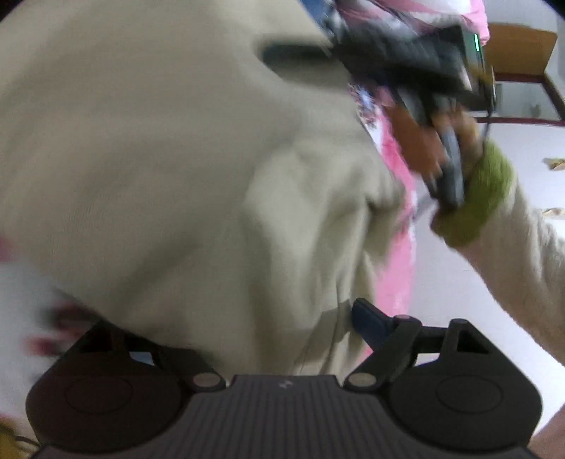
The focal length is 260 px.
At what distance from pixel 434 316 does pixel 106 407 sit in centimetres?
159.8

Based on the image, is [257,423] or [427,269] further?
[427,269]

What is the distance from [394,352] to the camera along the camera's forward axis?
0.237 ft

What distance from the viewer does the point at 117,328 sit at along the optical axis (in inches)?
3.13

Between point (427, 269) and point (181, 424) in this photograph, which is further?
point (427, 269)

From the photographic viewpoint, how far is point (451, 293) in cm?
129.4

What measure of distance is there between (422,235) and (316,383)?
67.19 inches

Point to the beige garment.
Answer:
[184,170]

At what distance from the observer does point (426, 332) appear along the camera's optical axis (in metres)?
0.083

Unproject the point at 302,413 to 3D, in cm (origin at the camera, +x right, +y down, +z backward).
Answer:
(0.4, 3.7, -4.9)

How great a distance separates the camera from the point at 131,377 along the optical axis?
5.4 cm

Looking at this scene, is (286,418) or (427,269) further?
(427,269)

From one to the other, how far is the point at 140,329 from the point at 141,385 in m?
0.035

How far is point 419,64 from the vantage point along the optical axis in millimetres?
115

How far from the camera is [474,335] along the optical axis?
0.072 m

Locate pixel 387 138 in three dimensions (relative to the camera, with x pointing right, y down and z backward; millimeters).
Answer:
(242, -242, -550)

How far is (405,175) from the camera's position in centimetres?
71.5

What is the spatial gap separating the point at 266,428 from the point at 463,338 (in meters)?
0.075
